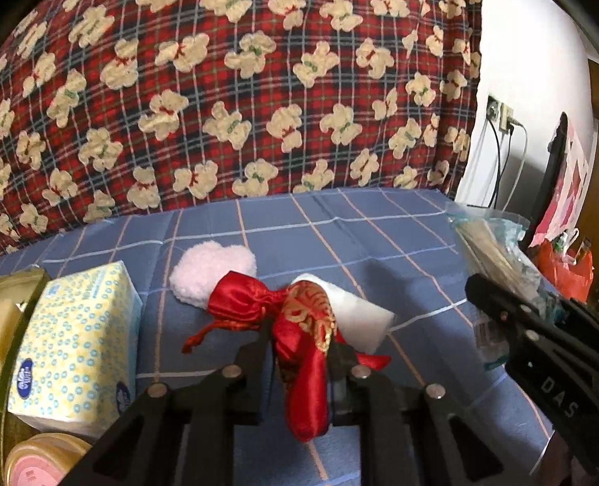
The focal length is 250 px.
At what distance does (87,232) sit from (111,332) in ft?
0.953

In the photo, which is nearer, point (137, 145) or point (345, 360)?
point (345, 360)

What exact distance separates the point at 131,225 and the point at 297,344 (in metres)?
0.336

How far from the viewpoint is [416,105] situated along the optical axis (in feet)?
1.272

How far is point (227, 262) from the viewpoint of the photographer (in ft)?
0.667

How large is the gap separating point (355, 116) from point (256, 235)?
269 millimetres

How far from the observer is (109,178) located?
0.284m

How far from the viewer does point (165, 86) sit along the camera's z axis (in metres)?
0.249

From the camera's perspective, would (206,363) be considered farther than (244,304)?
Yes

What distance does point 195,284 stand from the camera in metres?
0.178

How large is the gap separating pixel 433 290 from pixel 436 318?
0.040 meters

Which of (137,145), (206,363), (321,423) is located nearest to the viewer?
(321,423)

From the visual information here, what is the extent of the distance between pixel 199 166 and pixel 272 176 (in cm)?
12.2

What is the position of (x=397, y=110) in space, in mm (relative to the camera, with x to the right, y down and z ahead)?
(182, -252, 384)

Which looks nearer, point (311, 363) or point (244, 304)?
point (311, 363)

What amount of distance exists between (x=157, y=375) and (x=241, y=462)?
3.34 inches

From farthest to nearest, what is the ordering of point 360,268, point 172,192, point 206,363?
1. point 172,192
2. point 360,268
3. point 206,363

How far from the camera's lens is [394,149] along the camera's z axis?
1.415 ft

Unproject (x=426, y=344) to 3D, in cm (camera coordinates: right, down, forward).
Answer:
(10.5, 8.1, 16.9)

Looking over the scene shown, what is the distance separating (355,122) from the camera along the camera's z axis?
382 mm

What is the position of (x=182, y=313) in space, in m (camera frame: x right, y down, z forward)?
(-0.099, 0.058, 0.184)

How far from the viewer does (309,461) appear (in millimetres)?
97

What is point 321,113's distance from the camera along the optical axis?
0.361 m
